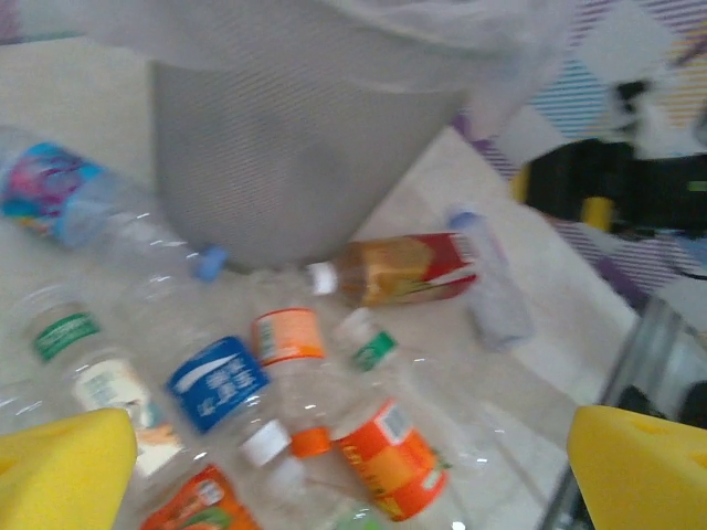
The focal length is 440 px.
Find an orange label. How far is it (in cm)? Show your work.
Location: (401, 469)
Edges: (365, 424), (426, 506)
Apparent span = √((426 − 365)² + (506 − 424)²) = 102 px
True span ≈ 7.4 cm
Distance = focal length × true span ÷ apparent span = 440 × 7.4 ÷ 102 = 31.9 cm
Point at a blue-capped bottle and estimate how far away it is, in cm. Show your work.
Location: (57, 193)
Edges: (86, 247), (120, 178)
Apparent span = √((120 − 86)² + (247 − 178)²) = 77 px
True span ≈ 6.0 cm
Distance = focal length × true span ÷ apparent span = 440 × 6.0 ÷ 77 = 34.3 cm
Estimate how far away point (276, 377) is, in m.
0.328
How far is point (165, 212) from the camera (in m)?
0.364
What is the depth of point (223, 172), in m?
0.317
